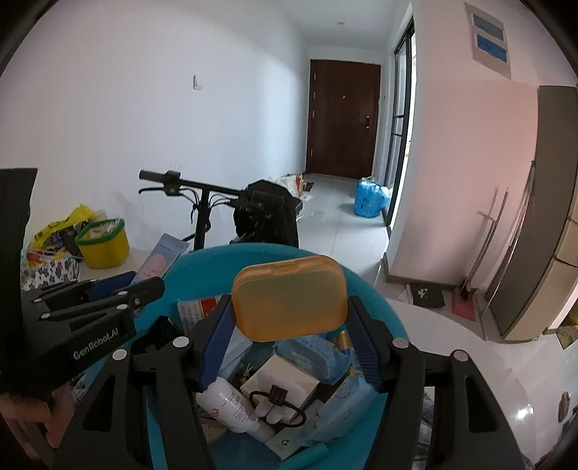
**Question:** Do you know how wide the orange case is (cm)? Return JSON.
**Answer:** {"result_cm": 5.8}

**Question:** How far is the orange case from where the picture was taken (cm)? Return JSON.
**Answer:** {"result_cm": 10.5}

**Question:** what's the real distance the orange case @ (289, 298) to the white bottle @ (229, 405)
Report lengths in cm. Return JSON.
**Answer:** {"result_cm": 13.9}

